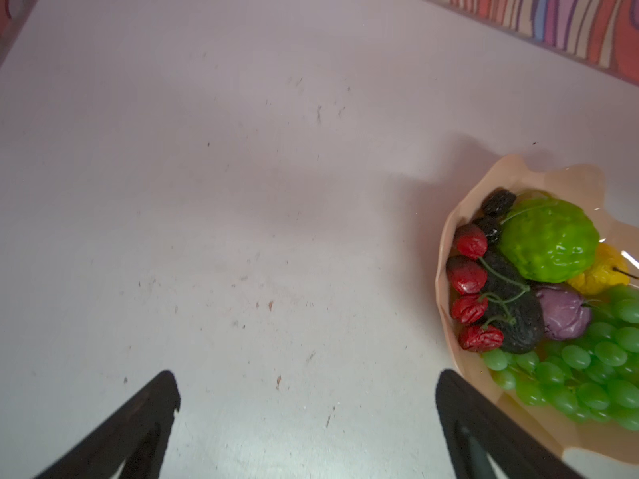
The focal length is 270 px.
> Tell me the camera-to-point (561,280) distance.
0.252m
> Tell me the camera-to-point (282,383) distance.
0.244m
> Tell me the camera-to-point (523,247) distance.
0.253m
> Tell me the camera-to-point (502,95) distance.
0.360m
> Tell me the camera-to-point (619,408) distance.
0.231m
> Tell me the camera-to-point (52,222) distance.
0.225m
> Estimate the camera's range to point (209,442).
0.224m
